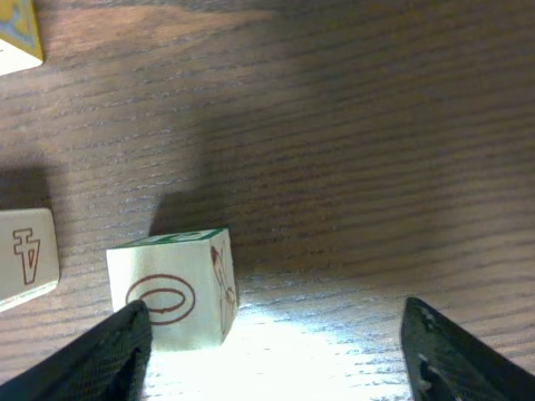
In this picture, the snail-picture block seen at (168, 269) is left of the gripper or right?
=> Confirmed: left.
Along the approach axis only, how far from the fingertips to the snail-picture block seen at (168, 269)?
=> About 0.007 metres, forward only.
